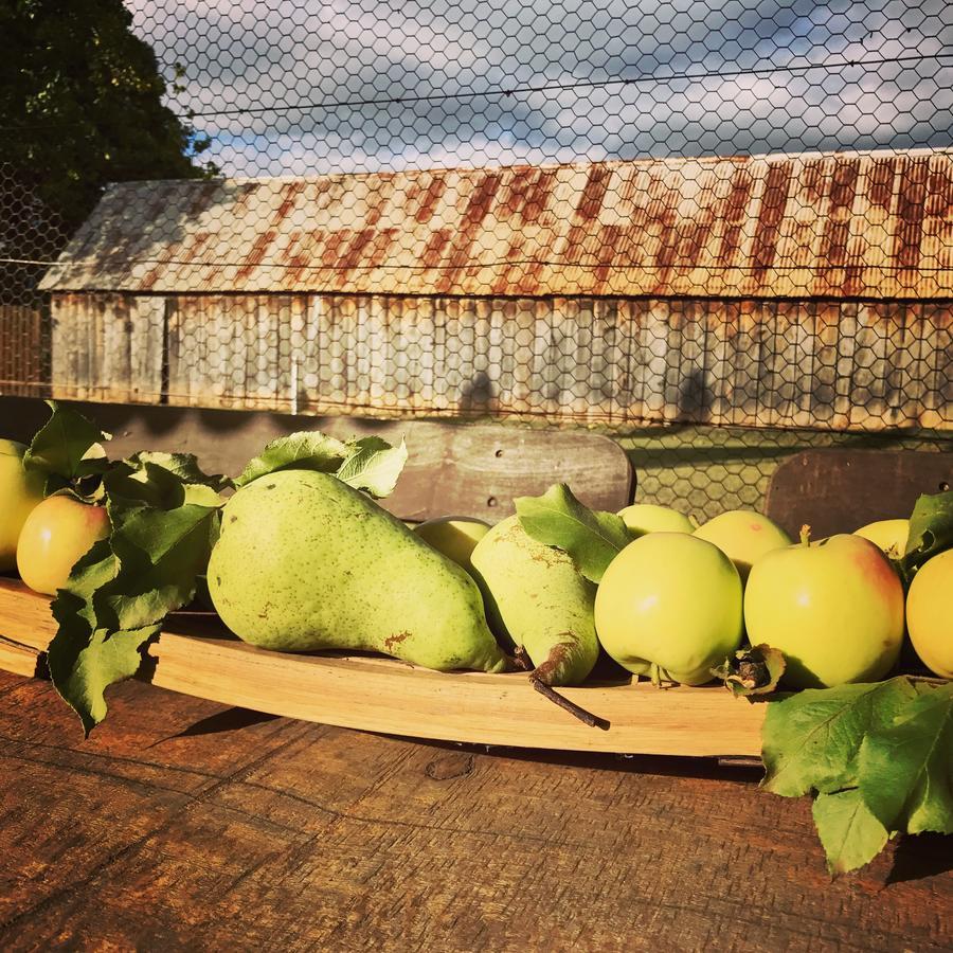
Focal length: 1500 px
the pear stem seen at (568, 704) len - 3.8 cm
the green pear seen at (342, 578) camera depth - 70.7 cm
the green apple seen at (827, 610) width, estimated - 6.8 cm
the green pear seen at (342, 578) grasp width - 7.6 cm
